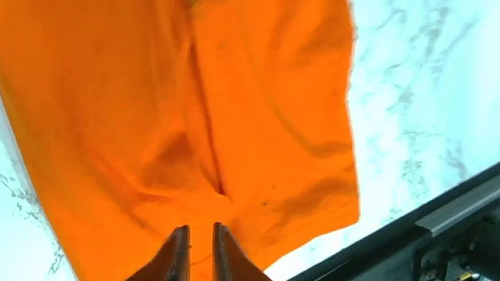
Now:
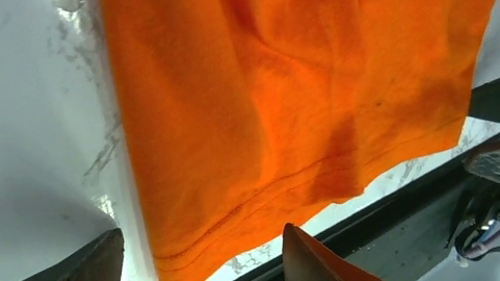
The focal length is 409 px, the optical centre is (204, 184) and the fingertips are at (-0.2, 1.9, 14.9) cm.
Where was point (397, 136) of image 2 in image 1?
[290, 224]
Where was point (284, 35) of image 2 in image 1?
[157, 184]
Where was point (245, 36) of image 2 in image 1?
[130, 188]
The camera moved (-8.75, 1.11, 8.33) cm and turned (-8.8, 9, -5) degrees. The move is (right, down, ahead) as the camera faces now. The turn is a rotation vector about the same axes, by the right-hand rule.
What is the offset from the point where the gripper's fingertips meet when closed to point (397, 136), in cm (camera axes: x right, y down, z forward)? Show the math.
Same point in image 1: (290, 224)
Lens distortion: small
Corrected for the turn = (290, 224) rotated by (8.8, -9, 5) degrees = (223, 165)
Shift in x = 223 - 397 = -174 px
Pixels from centre = 223 - 204 = 19 px
Depth = (focal length * move right - pixels from centre * move ahead) / shift = (409 * (-8.75) - 19 * 8.33) / (-174) = (-3578.75 - 158.27) / (-174) = -3737.02 / (-174) = 21.5 cm
Right of the camera = (x - centre x) * depth / focal length = (397 - 204) * 21.5 / 409 = 10.1 cm
Down from the camera = (y - centre y) * depth / focal length = (136 - 184) * 21.5 / 409 = -2.5 cm
From the fingertips = (right, down, depth) - fingertips = (10.1, -2.5, 21.5) - (-0.2, 1.9, 14.9) = (10.3, -4.4, 6.6) cm
Would the fingertips close on that exact spot? no
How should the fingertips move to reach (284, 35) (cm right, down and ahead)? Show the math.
Same point in image 1: (157, 184)
Lens distortion: small
Corrected for the turn = (157, 184) rotated by (8.8, -9, 5) degrees = (92, 112)
Shift in x = 92 - 284 = -192 px
Pixels from centre = 92 - 204 = -112 px
Depth = (focal length * move right - pixels from centre * move ahead) / shift = (409 * (-8.75) - (-112) * 8.33) / (-192) = (-3578.75 - (-932.96)) / (-192) = -2645.79 / (-192) = 13.8 cm
Right of the camera = (x - centre x) * depth / focal length = (284 - 204) * 13.8 / 409 = 2.7 cm
Down from the camera = (y - centre y) * depth / focal length = (35 - 184) * 13.8 / 409 = -5.0 cm
From the fingertips = (right, down, depth) - fingertips = (2.7, -5.0, 13.8) - (-0.2, 1.9, 14.9) = (2.9, -6.9, -1.1) cm
Would the fingertips close on that exact spot? no
